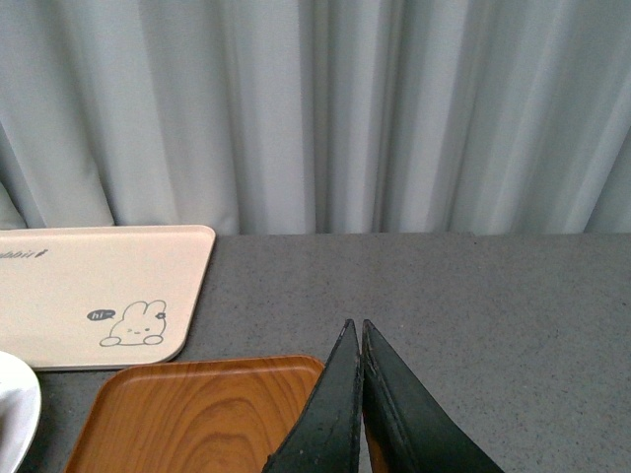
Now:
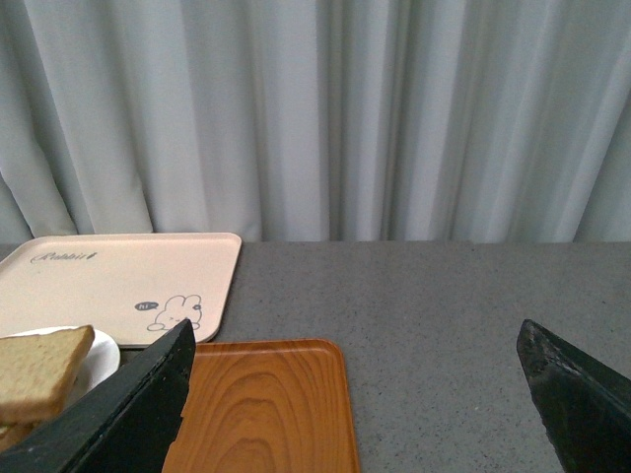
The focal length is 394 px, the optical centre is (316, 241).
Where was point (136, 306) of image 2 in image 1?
[89, 316]
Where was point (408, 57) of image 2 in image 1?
[406, 21]
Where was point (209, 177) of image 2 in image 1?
[175, 163]
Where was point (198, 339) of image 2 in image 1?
[159, 358]
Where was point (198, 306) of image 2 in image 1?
[162, 315]
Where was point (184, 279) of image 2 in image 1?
[148, 281]
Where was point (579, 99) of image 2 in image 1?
[599, 71]
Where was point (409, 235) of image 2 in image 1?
[404, 225]
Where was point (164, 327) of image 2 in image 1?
[120, 342]
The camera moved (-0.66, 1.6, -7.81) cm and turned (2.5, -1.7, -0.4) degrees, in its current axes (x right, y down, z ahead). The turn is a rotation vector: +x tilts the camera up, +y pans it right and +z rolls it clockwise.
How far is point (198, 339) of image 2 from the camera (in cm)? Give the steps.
Same point in image 1: (159, 358)
Lens distortion: small
With the camera's turn undone = (159, 358) rotated by (-2.5, 1.7, 0.4) degrees = (169, 374)
Parallax in y = 374 - 339 = 35 px
Pixels from centre = 374 - 241 = 133 px
Depth = (focal length * move down - pixels from centre * move ahead) / parallax = (394 * 1.6 - 133 * (-7.81)) / 35 = (630.4 - (-1038.73)) / 35 = 1669.13 / 35 = 47.7 cm
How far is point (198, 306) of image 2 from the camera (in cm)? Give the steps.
Same point in image 1: (162, 315)
Lens distortion: small
With the camera's turn undone = (162, 315) rotated by (-2.5, 1.7, 0.4) degrees = (173, 331)
Parallax in x = 173 - 198 = -25 px
Pixels from centre = 173 - 316 = -143 px
Depth = (focal length * move right - pixels from centre * move ahead) / parallax = (394 * (-0.66) - (-143) * (-7.81)) / (-25) = (-260.04 - 1116.83) / (-25) = -1376.87 / (-25) = 55.1 cm
